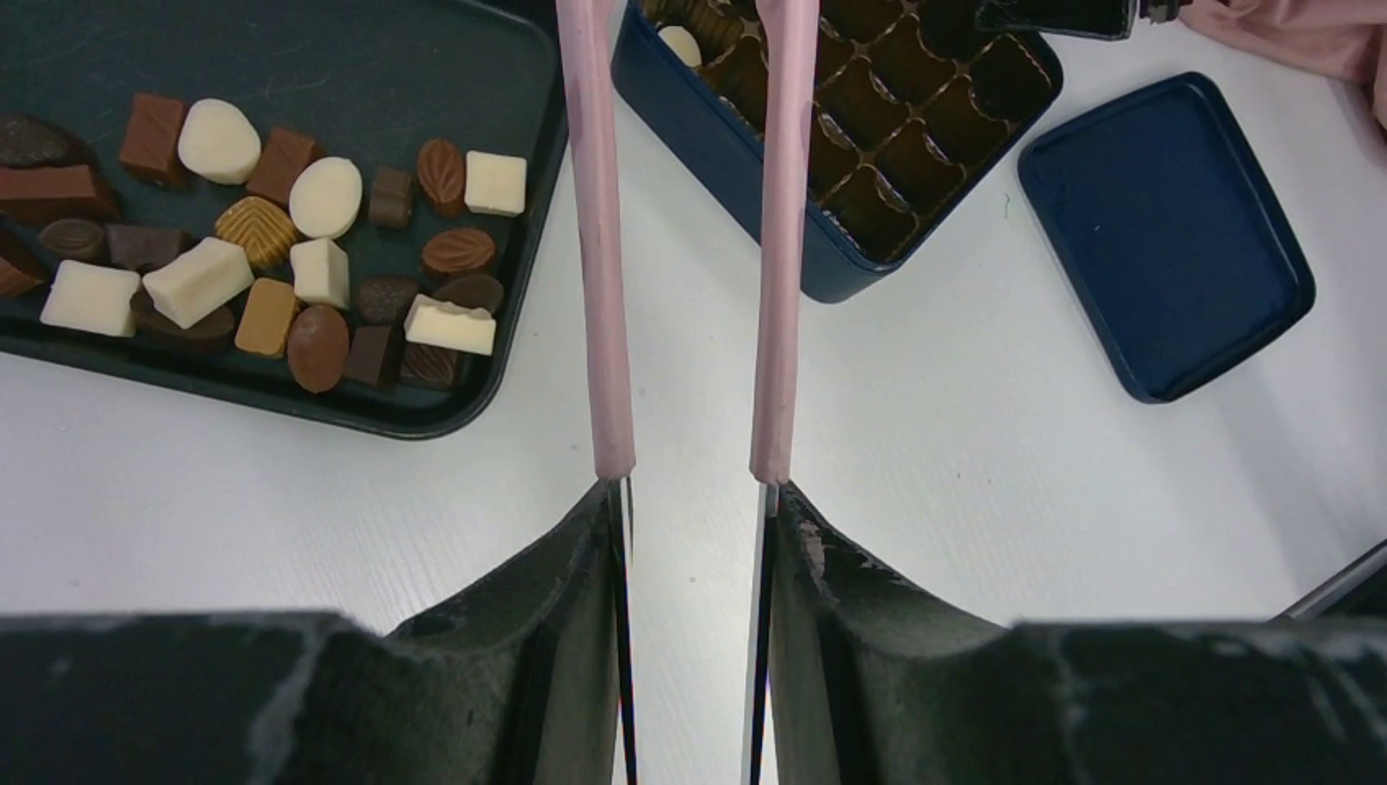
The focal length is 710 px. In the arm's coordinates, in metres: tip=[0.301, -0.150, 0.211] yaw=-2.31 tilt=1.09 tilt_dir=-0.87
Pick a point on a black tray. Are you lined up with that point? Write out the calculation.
Black tray: at (378, 74)
Going straight down, the gripper lands at: (594, 509)
Gap right in the image ≈ -0.111 m
Gap up in the image ≈ 0.208 m
Image right, in the arm's axes = (cos(yaw), sin(yaw)) = (cos(-2.31), sin(-2.31)) = (-0.674, -0.739)
Image up, in the arm's axes = (-sin(yaw), cos(yaw)) = (0.739, -0.674)
Move = gap right × image right + gap up × image up = -0.111 × (-0.674, -0.739) + 0.208 × (0.739, -0.674) = (0.229, -0.058) m
New position = tip + move = (0.301, -0.150) + (0.229, -0.058) = (0.530, -0.208) m
Distance to move = √(0.229² + (-0.058)²) = 0.236 m
Lined up (within 0.02 m)? 0.236 ≥ 0.02, so no
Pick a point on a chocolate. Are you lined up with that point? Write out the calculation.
Chocolate: at (151, 162)
Going straight down, the gripper lands at: (594, 509)
Gap right in the image ≈ -0.192 m
Gap up in the image ≈ 0.143 m
Image right, in the arm's axes = (cos(yaw), sin(yaw)) = (cos(-2.31), sin(-2.31)) = (-0.674, -0.739)
Image up, in the arm's axes = (-sin(yaw), cos(yaw)) = (0.739, -0.674)
Move = gap right × image right + gap up × image up = -0.192 × (-0.674, -0.739) + 0.143 × (0.739, -0.674) = (0.235, 0.046) m
New position = tip + move = (0.301, -0.150) + (0.235, 0.046) = (0.536, -0.104) m
Distance to move = √(0.235² + 0.046²) = 0.239 m
Lined up (within 0.02 m)? 0.239 ≥ 0.02, so no
